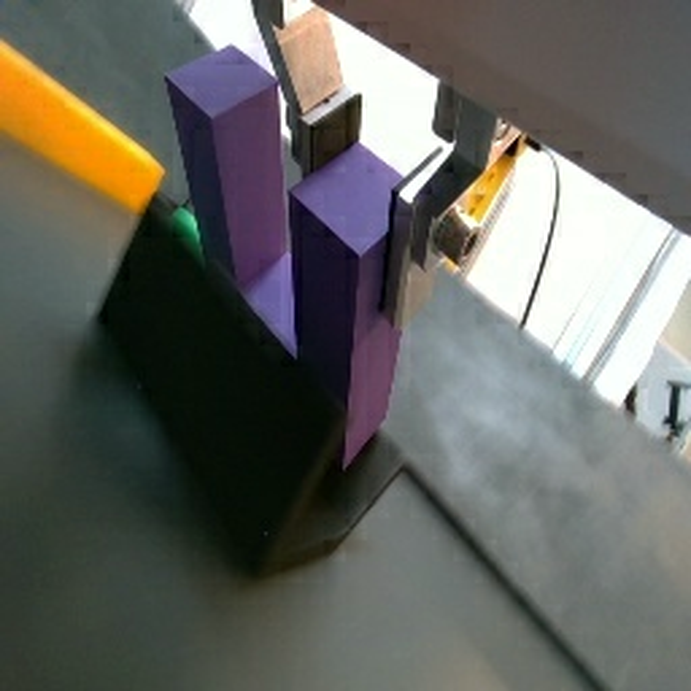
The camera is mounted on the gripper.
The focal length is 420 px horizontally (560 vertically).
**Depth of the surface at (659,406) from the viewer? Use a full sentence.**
The z-distance from the camera to the surface at (659,406) is 192.3 cm.

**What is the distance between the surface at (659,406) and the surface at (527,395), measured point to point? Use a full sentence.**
Measured point to point, the surface at (659,406) and the surface at (527,395) are 201.0 cm apart.

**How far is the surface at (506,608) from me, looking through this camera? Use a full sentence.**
The distance from the camera to the surface at (506,608) is 27.7 cm.

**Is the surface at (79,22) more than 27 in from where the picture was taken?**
no

